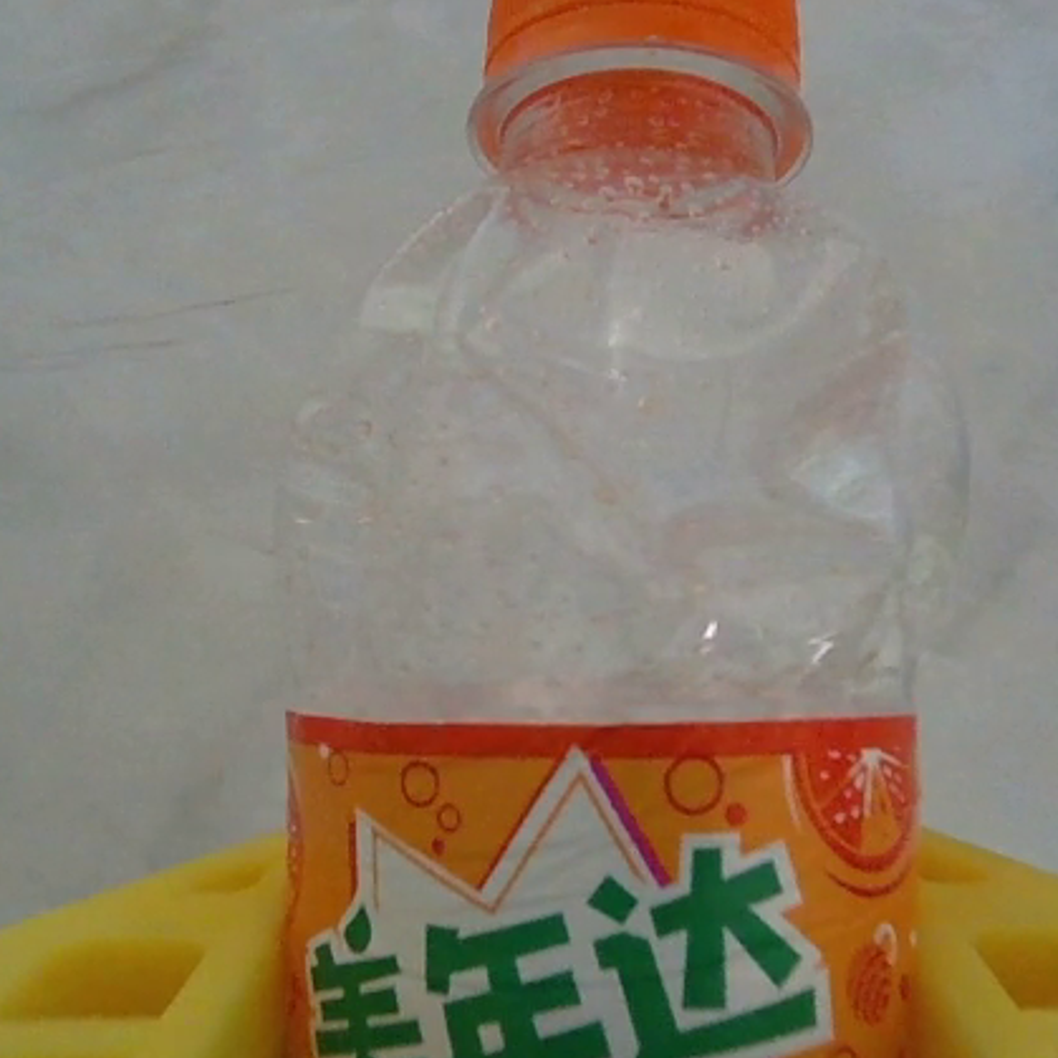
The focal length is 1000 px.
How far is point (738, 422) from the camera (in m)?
0.070
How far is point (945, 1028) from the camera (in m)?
0.064
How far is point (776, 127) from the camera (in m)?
0.086
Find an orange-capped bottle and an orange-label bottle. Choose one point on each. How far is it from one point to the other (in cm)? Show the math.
Orange-capped bottle: at (619, 513), depth ~ 6.5 cm
Orange-label bottle: at (546, 915), depth ~ 5.5 cm
Gap in the image plane ~ 2.3 cm
Depth gap = 6.5 - 5.5 = 1.0 cm
Distance = sqrt(gap in the image plane**2 + depth gap**2) = sqrt(2.3**2 + 1.0**2) = 2.5 cm
